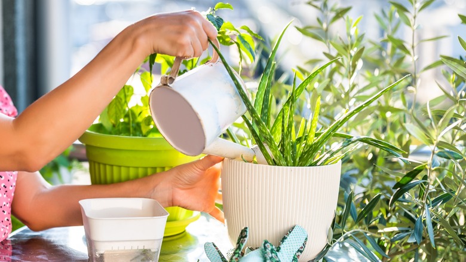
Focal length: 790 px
Operator: At what distance from the camera does the white watering can appear, in feet? Roughly is fine. Just the number.
Robot: 4
Operator: The aloe vera plant at pixel x=307, y=131 — real length, in feet? Roughly is fine. Just the number.
Robot: 1
Operator: Tell me if the aloe vera leaf at pixel x=254, y=115 would slide into a 0.2 ft opening without touching the sides. Return a boolean.
Robot: true
